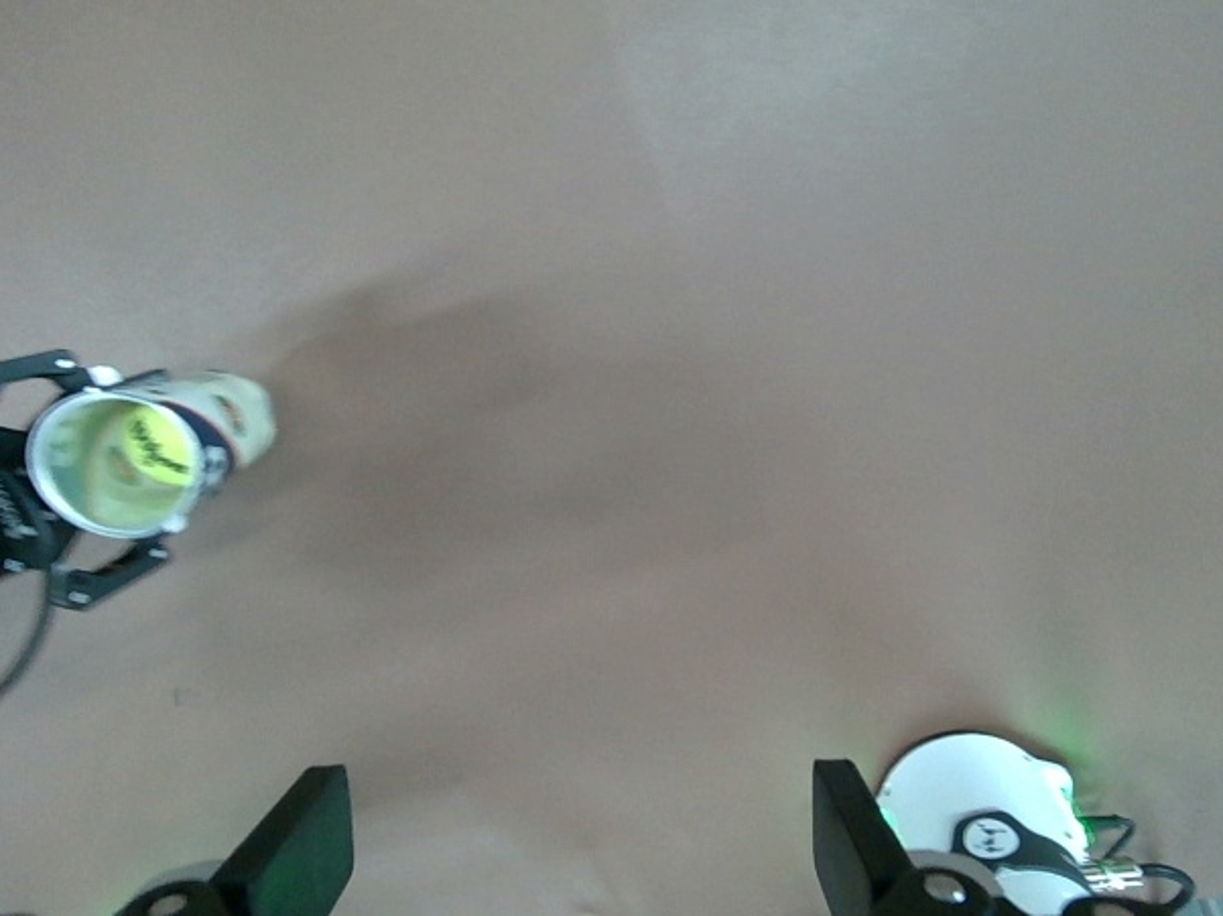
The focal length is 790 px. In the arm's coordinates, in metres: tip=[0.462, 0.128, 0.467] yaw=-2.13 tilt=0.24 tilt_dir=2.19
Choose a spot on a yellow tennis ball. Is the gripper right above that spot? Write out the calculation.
Yellow tennis ball: at (141, 458)
Where the gripper would land: (670, 369)
Gap right in the picture ≈ -0.268 m
Gap up in the picture ≈ -0.006 m
Picture right, in the arm's axes = (cos(yaw), sin(yaw)) = (cos(-2.13), sin(-2.13)) = (-0.531, -0.848)
Picture up, in the arm's axes = (-sin(yaw), cos(yaw)) = (0.848, -0.531)
Move = gap right * picture right + gap up * picture up = -0.268 * (-0.531, -0.848) + (-0.006) * (0.848, -0.531) = (0.137, 0.230) m
New position = tip + move = (0.462, 0.128) + (0.137, 0.230) = (0.599, 0.358) m
Length of the move = sqrt(0.137^2 + 0.230^2) = 0.268 m
Lined up (within 0.02 m)? 0.268 >= 0.02, so no
